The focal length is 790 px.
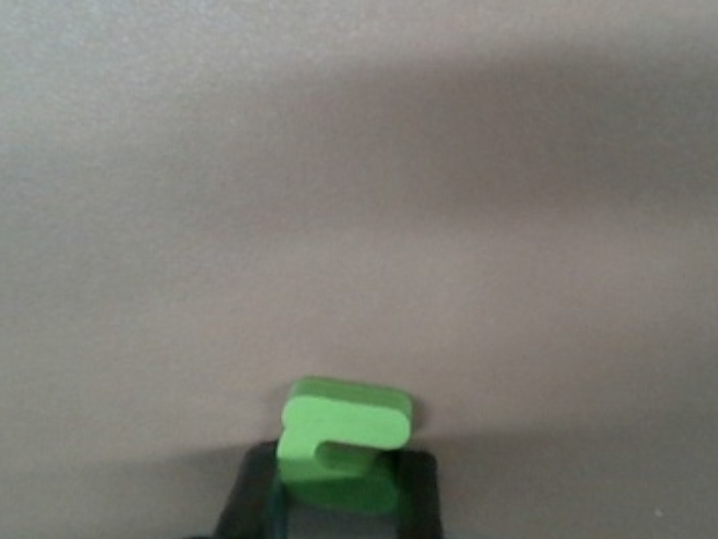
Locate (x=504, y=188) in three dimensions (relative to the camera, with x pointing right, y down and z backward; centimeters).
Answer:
(2.6, -1.5, -14.1)

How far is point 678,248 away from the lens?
0.462 ft

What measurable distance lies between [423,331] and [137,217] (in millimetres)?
58

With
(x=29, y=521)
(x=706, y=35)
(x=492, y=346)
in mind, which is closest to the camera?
(x=706, y=35)

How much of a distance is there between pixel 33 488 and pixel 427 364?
87mm

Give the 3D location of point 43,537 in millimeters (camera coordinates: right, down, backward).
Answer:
(-66, 56, -173)

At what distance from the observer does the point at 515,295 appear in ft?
0.481

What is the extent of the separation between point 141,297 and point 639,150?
9.7cm

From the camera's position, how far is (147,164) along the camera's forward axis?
147mm

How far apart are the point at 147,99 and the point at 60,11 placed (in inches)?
0.85

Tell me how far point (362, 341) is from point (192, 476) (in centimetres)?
4.6

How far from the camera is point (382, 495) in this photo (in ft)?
0.502

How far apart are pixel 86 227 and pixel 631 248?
0.102 metres

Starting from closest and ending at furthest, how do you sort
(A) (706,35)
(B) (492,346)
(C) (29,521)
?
(A) (706,35), (B) (492,346), (C) (29,521)

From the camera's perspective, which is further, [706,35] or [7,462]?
[7,462]

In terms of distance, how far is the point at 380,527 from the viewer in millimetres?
164

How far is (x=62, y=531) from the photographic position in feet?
0.566

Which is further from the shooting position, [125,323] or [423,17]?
[125,323]

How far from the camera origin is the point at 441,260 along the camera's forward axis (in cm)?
14.6

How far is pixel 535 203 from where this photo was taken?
0.463 ft

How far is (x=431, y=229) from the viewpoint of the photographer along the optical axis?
0.145 metres

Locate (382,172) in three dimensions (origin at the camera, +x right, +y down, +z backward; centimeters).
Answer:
(0.4, -1.8, -14.2)

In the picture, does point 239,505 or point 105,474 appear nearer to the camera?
point 239,505
